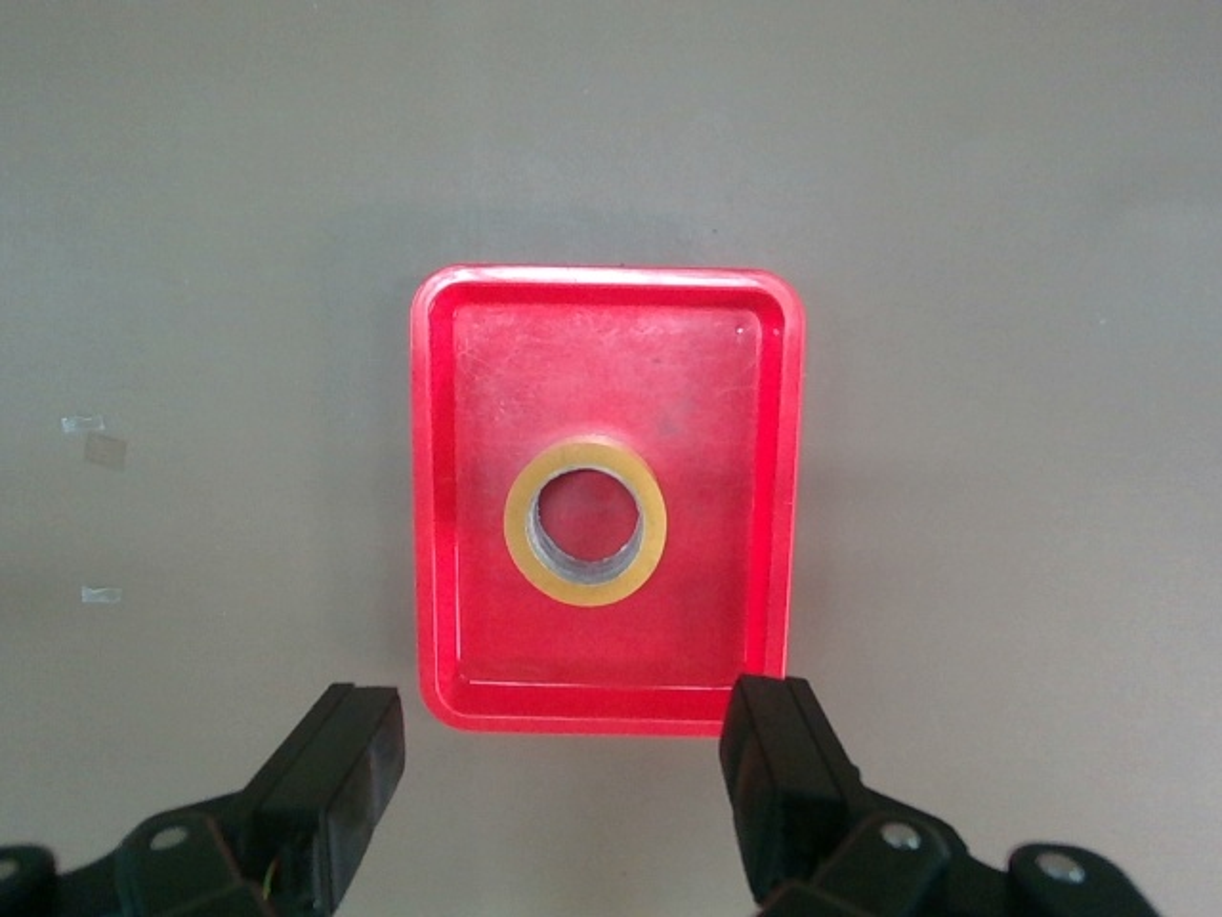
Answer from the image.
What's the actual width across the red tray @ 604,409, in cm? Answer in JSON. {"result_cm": 26.4}
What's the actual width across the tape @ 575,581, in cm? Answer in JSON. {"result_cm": 10.6}
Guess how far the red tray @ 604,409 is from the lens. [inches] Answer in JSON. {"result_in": 20.9}
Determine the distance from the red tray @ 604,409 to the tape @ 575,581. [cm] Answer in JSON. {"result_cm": 12.3}
